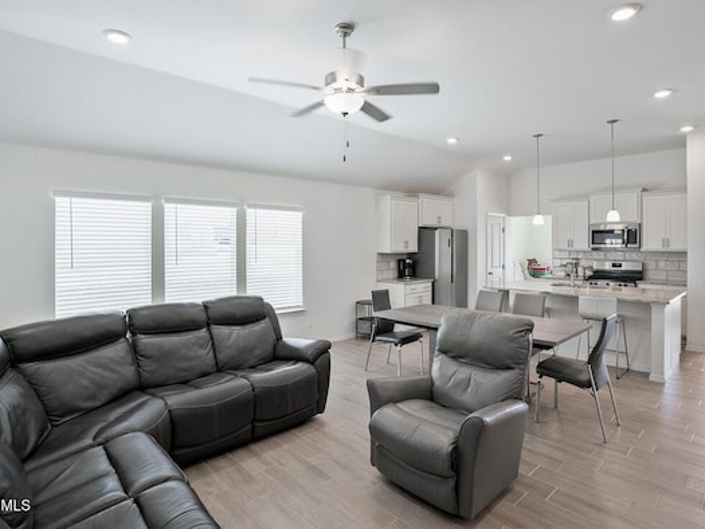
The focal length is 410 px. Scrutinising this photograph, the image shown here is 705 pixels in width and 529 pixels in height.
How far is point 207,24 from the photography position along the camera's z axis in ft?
9.17

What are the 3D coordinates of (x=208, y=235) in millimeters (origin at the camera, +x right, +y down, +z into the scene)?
(-1828, -371, 5299)

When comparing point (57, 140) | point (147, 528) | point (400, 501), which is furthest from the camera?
point (57, 140)

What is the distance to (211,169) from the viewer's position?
17.4 feet

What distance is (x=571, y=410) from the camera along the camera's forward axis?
361cm

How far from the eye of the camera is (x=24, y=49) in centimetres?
312

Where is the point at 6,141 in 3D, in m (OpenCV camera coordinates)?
(-3.24, -1.15, 3.98)

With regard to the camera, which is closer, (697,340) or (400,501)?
(400,501)

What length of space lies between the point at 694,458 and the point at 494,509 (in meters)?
1.64

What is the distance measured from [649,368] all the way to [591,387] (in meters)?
2.18

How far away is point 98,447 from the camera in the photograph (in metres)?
2.24

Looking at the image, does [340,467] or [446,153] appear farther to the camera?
[446,153]

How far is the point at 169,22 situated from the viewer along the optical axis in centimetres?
276

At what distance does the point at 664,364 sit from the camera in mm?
4234

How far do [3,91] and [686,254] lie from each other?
27.2 ft

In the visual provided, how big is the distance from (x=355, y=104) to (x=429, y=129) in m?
2.75

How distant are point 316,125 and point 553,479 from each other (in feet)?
13.9

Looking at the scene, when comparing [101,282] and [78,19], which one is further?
[101,282]

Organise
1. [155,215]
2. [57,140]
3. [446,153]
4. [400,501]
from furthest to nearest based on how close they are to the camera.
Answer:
[446,153] > [155,215] > [57,140] > [400,501]

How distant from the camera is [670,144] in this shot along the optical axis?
580 cm

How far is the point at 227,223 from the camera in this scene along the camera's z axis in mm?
5465

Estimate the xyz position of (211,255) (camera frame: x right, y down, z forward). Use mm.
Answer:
(-1811, -114, 5349)

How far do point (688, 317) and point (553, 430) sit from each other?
378cm
